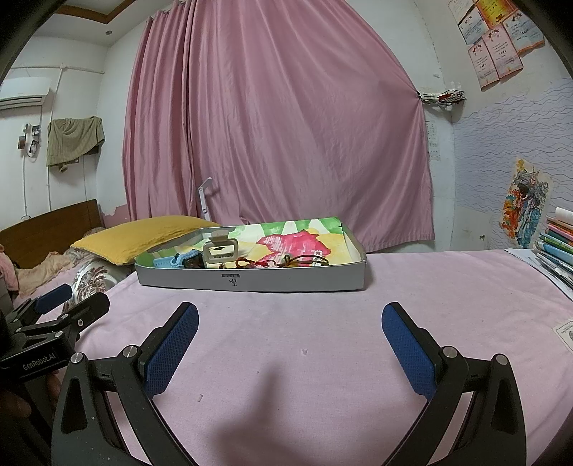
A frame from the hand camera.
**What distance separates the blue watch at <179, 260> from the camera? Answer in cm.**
27.8 centimetres

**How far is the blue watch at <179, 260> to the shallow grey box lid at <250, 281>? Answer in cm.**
11.0 centimetres

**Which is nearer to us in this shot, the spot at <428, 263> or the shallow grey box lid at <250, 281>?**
The shallow grey box lid at <250, 281>

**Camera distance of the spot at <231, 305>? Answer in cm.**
24.1 centimetres

